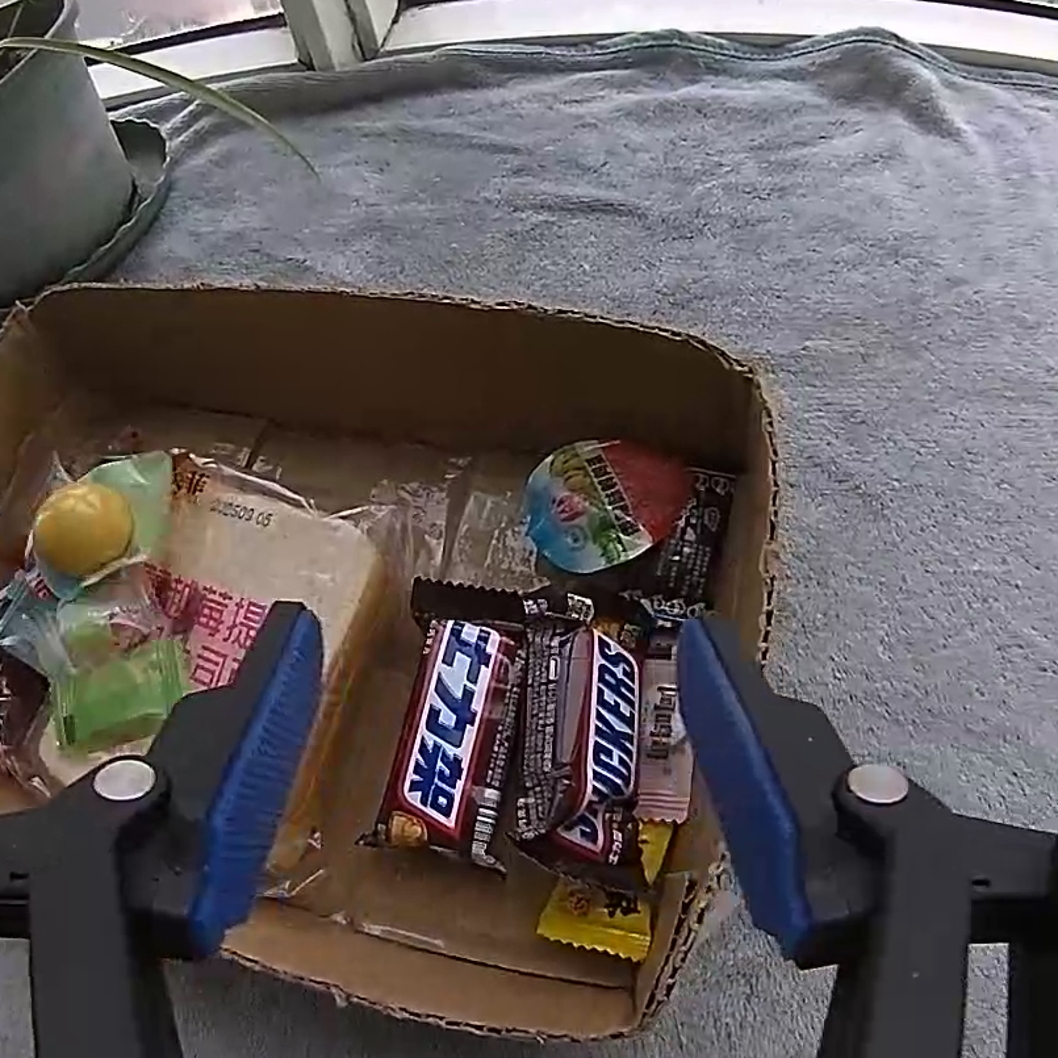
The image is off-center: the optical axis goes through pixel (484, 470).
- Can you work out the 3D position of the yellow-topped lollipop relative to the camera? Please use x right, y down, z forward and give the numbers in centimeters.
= [-11.3, 2.9, 20.4]
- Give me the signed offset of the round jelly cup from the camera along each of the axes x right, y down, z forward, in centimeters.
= [3.1, 2.3, 22.1]
